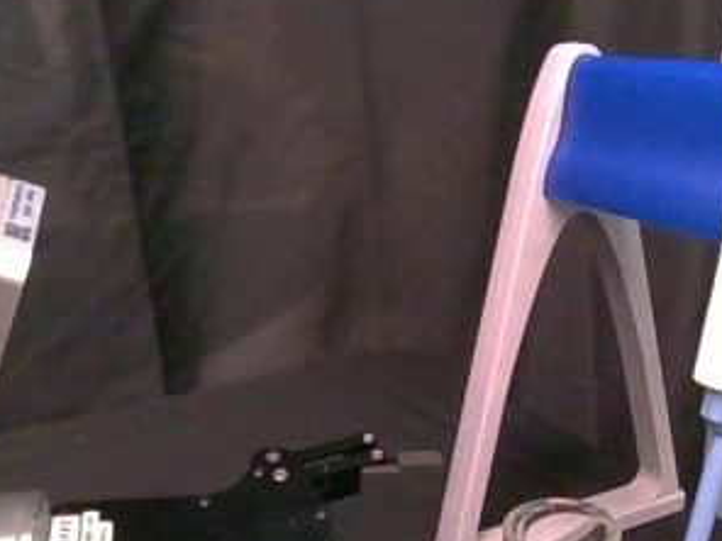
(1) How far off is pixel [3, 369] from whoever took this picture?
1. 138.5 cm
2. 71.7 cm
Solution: 2
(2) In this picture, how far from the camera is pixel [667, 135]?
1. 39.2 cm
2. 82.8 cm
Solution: 1
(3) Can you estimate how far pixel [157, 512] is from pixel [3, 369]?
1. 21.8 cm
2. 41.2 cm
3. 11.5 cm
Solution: 2
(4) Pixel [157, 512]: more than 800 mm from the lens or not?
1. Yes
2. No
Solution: 2
